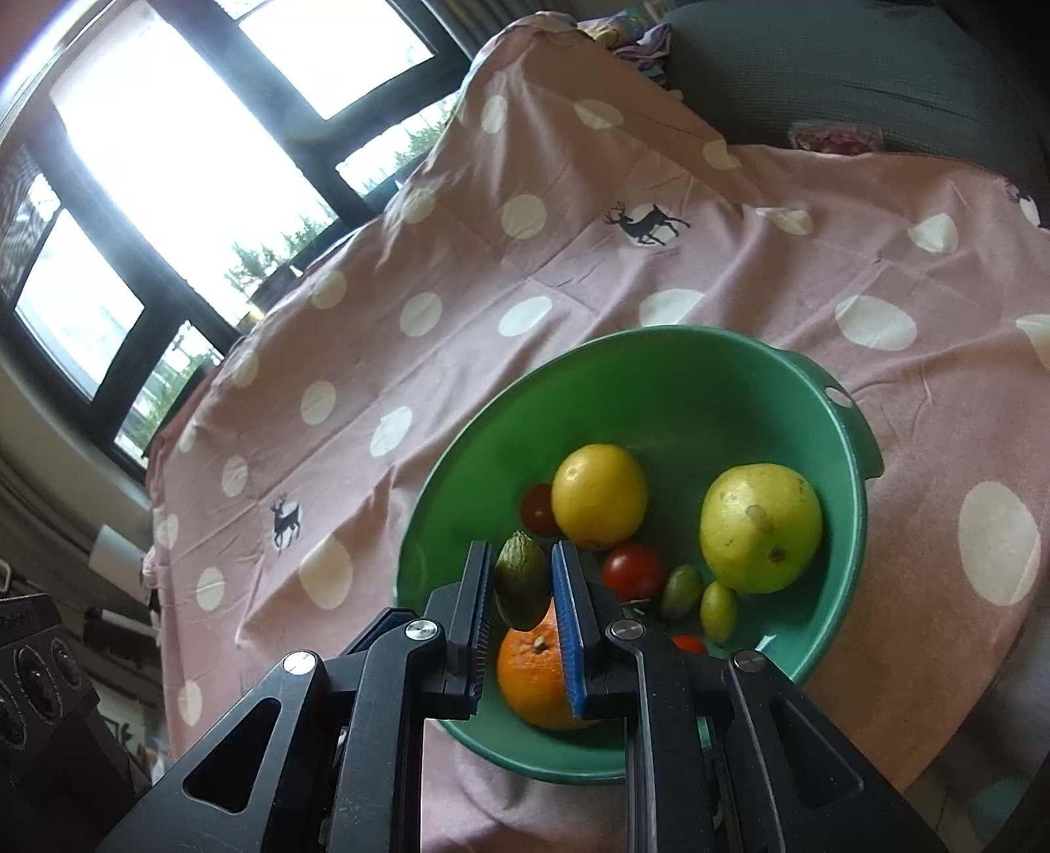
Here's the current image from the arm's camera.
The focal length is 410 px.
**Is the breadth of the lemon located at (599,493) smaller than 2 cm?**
No

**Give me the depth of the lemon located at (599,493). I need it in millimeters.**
It's roughly 193 mm from the lens.

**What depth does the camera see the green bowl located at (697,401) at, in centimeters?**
20.1 cm, roughly.

